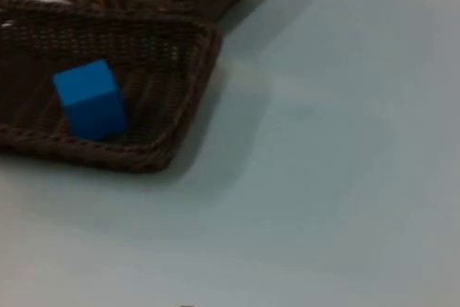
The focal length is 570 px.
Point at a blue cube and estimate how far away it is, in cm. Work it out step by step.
Position in the image: (89, 90)
Opposite edges: (80, 66), (104, 137)
Size in pixels = sqrt((104 - 80)^2 + (137 - 66)^2) = 75 px
Physical size ≈ 6.9 cm
Distance from the camera = focal length * physical size / size in pixels = 570 * 6.9 / 75 = 52.4 cm
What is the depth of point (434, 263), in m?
0.45
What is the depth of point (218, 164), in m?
0.54
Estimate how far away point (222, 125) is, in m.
0.57
